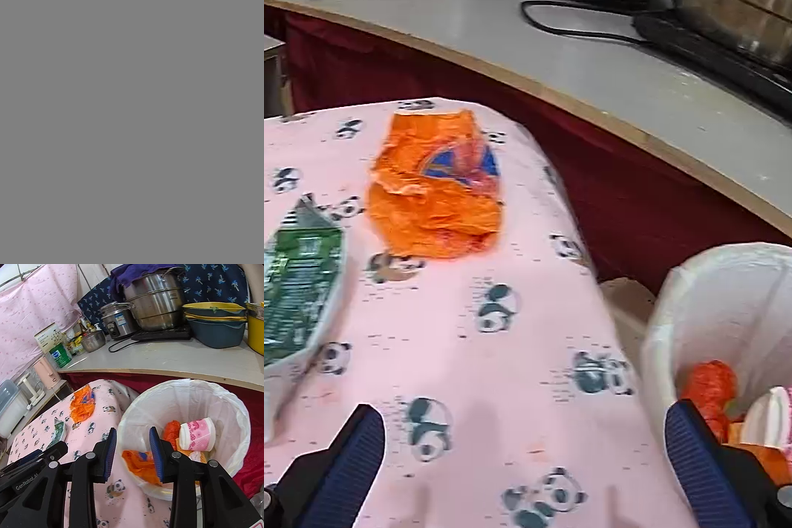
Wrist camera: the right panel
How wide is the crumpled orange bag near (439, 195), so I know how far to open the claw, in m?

~0.092 m

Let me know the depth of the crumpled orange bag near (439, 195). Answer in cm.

~28.6 cm

